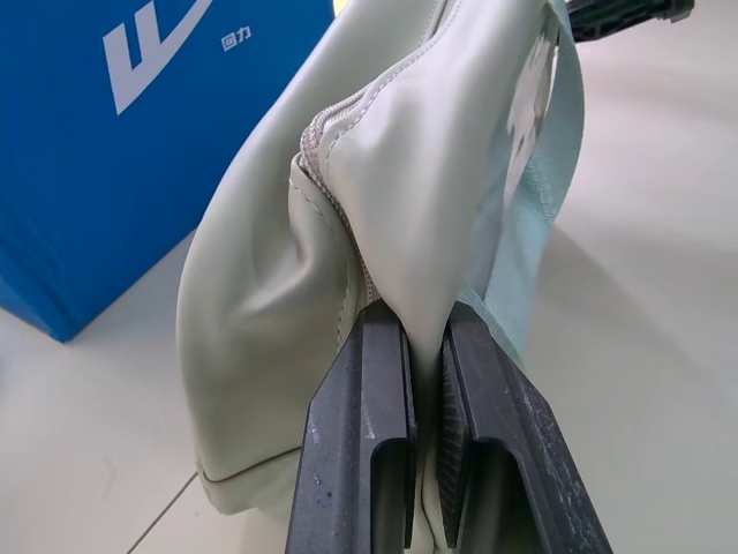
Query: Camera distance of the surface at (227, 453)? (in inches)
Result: 4.4in
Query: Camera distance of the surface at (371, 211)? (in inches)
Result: 3.1in
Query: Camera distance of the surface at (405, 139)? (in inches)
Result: 3.2in
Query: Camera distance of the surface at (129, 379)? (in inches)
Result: 9.6in
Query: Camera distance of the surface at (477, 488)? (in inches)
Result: 2.5in
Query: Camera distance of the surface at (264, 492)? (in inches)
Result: 5.3in
